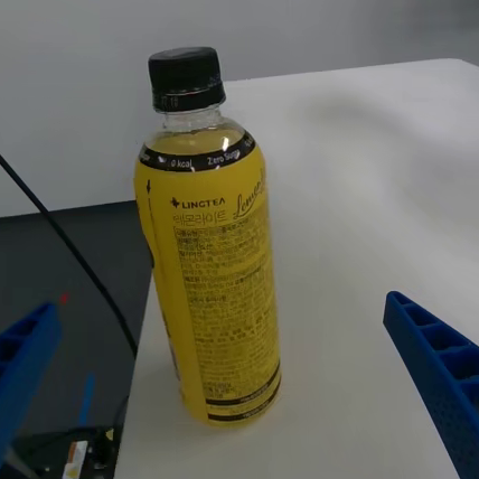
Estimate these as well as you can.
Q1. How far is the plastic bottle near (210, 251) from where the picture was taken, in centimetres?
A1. 19.4cm.

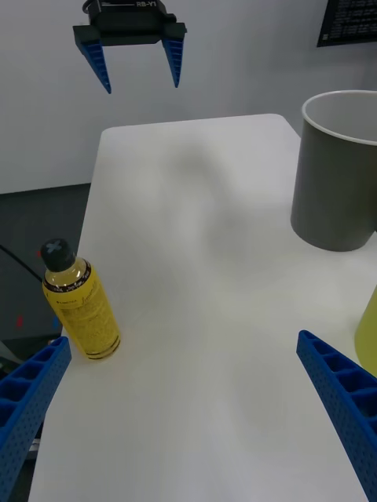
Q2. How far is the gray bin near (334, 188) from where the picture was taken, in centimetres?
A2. 48.6cm.

